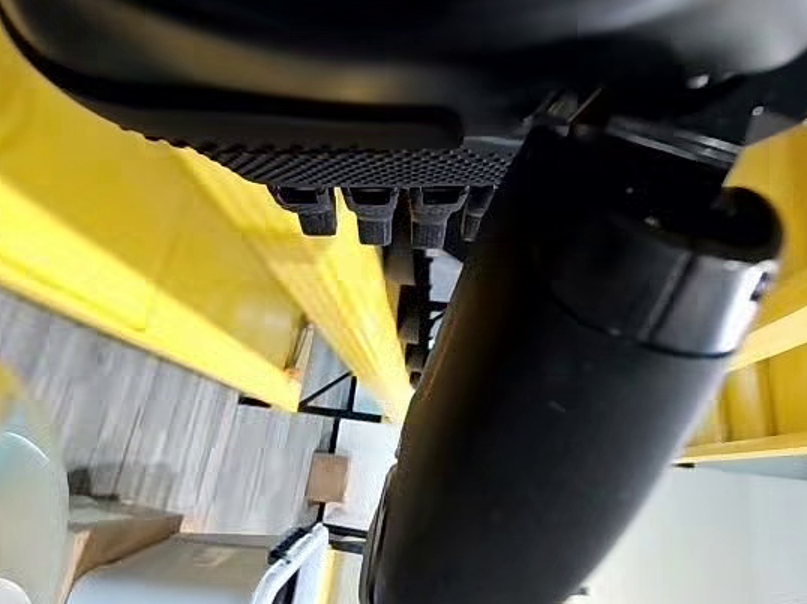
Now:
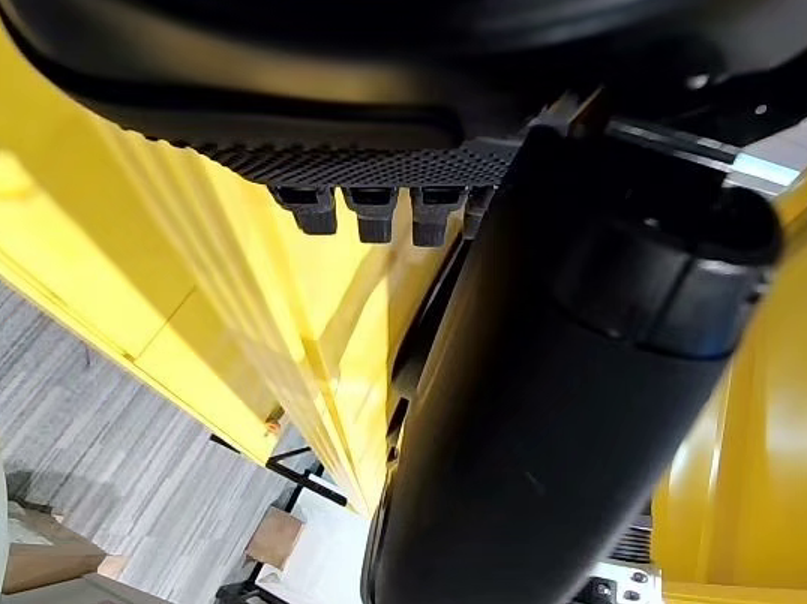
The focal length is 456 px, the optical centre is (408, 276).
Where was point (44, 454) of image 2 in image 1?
[93, 449]
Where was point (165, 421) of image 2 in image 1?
[192, 396]
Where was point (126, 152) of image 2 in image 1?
out of view
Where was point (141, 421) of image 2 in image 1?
[171, 400]
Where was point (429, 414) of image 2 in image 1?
on the gripper
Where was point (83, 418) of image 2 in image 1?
[116, 408]
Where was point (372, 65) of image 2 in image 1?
on the gripper
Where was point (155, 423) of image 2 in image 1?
[183, 399]
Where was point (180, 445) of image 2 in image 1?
[214, 415]
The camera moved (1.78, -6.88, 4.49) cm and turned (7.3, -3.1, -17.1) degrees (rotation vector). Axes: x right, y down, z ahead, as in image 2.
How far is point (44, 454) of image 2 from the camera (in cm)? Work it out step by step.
Match in image 1: (93, 449)
Lens distortion: small
Corrected for the turn = (93, 449) rotated by (-7.3, 3.1, 17.1) degrees = (70, 410)
Disparity in y = 410 - 454 = -44 px
Pixels from centre = 410 - 276 = 134 px
Depth = (focal length * move down - pixels from centre * move ahead) / disparity = (456 * (-6.88) - 134 * 4.49) / (-44) = (-3137.28 - 601.66) / (-44) = -3738.94 / (-44) = 85.0 cm
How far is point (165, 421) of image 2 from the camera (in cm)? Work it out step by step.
Match in image 1: (192, 396)
Lens distortion: small
Corrected for the turn = (192, 396) rotated by (-7.3, 3.1, 17.1) degrees = (180, 389)
Disparity in y = 389 - 421 = -32 px
Pixels from centre = 389 - 276 = 113 px
Depth = (focal length * move down - pixels from centre * move ahead) / disparity = (456 * (-6.88) - 113 * 4.49) / (-32) = (-3137.28 - 507.37) / (-32) = -3644.65 / (-32) = 113.9 cm
